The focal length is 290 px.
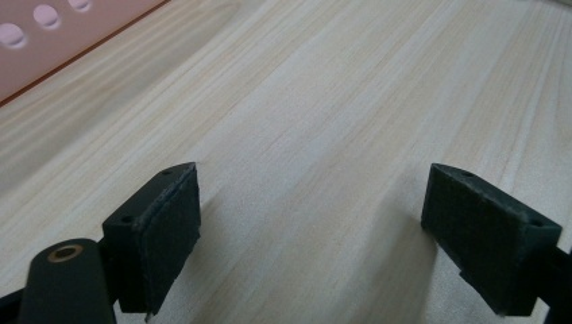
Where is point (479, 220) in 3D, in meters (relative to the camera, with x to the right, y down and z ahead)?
(0.047, 0.014, 0.070)

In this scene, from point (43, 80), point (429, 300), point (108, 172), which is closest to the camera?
point (429, 300)

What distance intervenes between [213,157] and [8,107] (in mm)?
95

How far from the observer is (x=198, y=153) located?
4.64 inches

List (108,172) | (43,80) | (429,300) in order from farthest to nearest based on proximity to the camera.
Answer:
(43,80) > (108,172) > (429,300)

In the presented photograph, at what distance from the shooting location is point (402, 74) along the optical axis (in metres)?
0.14

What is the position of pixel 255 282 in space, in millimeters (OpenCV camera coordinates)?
(-10, 39, 95)

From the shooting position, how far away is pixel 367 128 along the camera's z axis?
0.407ft

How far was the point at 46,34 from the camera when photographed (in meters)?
0.12

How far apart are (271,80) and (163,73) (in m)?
0.05

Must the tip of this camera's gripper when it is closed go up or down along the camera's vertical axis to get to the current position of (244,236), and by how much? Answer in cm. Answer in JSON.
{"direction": "down", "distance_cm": 1.9}

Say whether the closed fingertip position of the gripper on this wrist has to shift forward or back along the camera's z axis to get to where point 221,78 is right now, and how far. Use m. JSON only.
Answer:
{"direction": "forward", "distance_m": 0.023}

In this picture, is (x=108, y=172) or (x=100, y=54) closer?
(x=108, y=172)

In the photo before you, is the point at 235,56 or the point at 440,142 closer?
the point at 440,142

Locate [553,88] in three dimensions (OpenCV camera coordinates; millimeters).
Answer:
(124, -34, 135)

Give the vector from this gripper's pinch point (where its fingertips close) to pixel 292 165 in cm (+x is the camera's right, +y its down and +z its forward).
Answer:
(-0.7, -0.6, 0.2)

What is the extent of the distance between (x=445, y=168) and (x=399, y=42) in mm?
90

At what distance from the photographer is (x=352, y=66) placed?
141mm

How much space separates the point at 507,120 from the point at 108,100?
0.18 m

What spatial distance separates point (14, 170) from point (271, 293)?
0.11 metres

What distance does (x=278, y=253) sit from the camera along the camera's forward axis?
0.10m

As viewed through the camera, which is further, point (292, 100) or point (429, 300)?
point (292, 100)

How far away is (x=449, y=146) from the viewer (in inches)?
4.74

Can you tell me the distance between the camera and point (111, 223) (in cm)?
5.9

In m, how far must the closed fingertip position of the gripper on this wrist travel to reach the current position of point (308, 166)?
0.006

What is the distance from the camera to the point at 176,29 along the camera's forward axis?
0.15 m

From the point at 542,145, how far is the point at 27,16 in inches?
8.47
